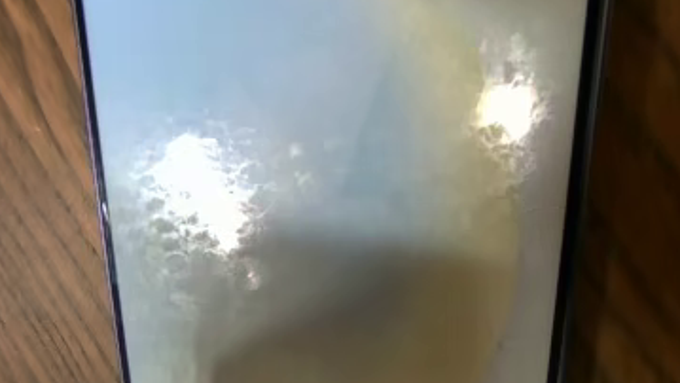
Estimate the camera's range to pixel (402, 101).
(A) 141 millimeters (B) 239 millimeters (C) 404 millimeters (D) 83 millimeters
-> (D)
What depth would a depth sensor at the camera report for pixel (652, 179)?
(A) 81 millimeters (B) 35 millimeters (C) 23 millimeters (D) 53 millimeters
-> (A)
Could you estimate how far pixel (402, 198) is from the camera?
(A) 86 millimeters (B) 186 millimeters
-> (A)
